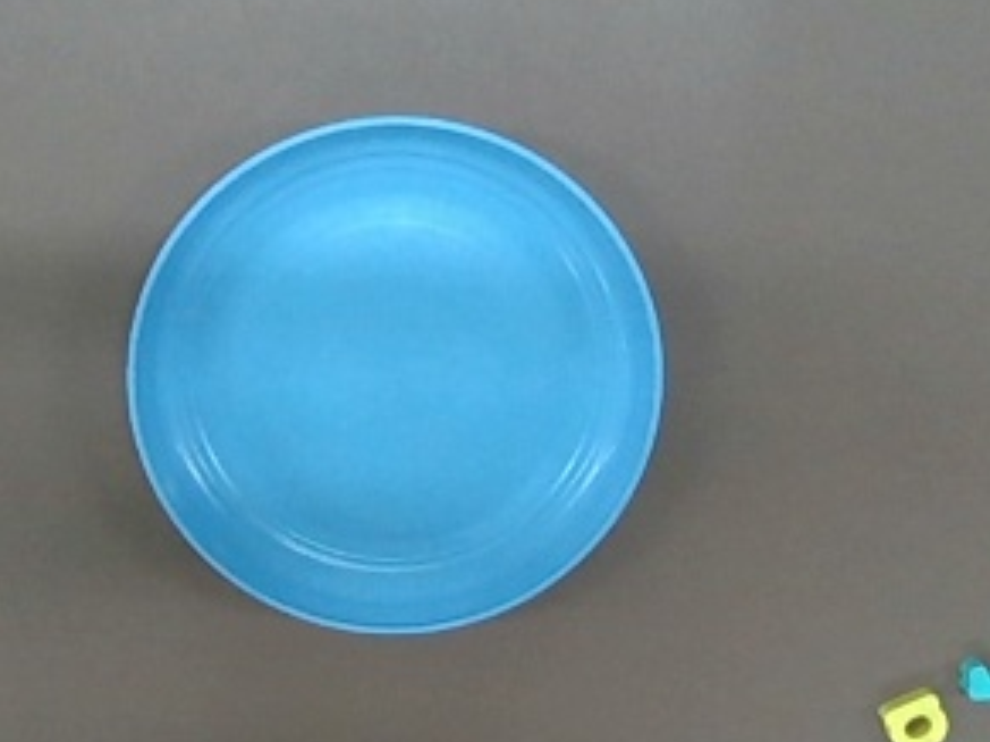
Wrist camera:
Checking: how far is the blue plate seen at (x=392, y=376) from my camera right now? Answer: 0.508 m.
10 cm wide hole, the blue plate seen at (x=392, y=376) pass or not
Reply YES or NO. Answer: NO.
